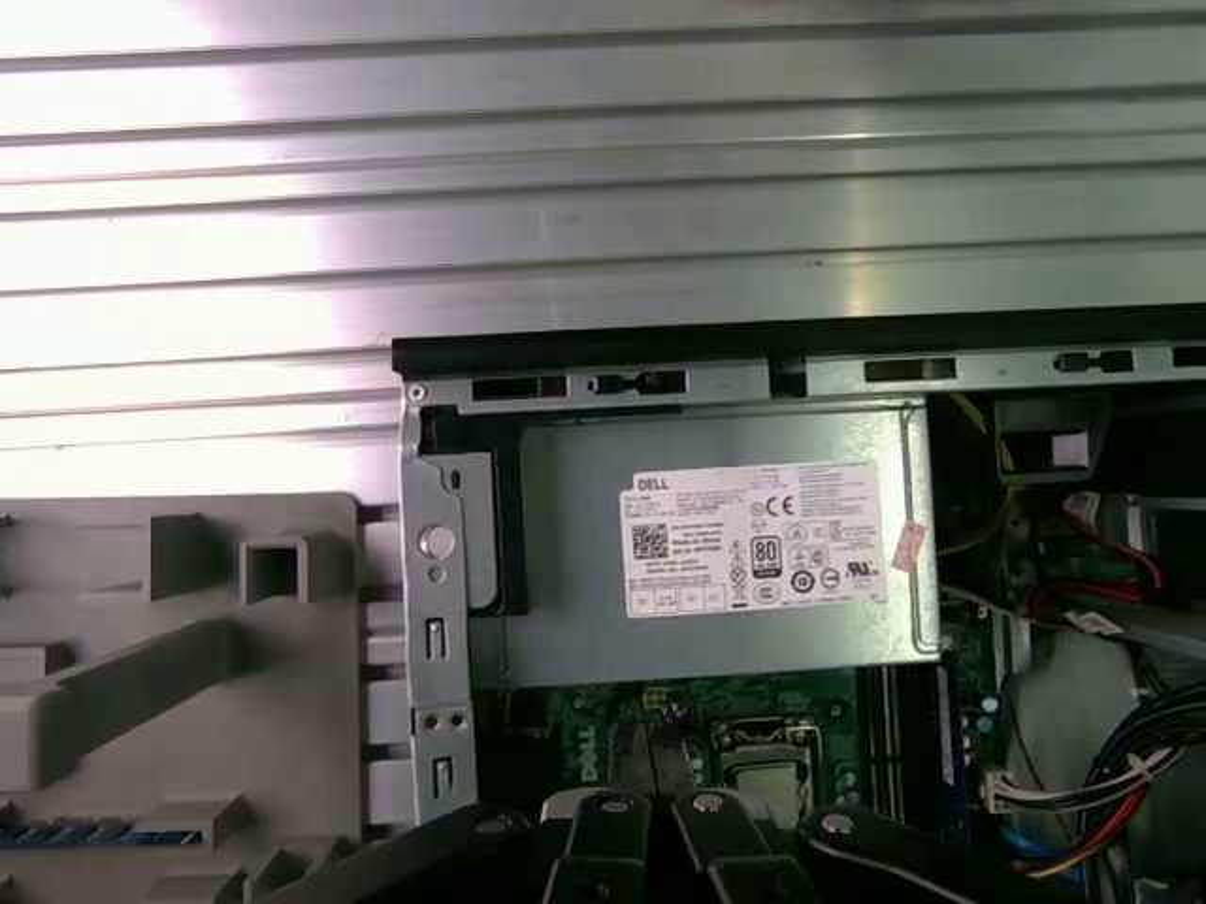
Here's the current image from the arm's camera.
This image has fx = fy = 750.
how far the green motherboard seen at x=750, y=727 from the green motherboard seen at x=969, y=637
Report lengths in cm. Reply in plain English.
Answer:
The green motherboard seen at x=969, y=637 lies at a distance from the green motherboard seen at x=750, y=727 of about 11.5 cm.
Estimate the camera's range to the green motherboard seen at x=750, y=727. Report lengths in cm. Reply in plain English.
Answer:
In camera coordinates, the green motherboard seen at x=750, y=727 has a depth of 35.7 cm.
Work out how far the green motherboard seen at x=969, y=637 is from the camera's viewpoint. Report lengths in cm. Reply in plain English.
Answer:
The camera sees the green motherboard seen at x=969, y=637 at a depth of 36.1 cm.
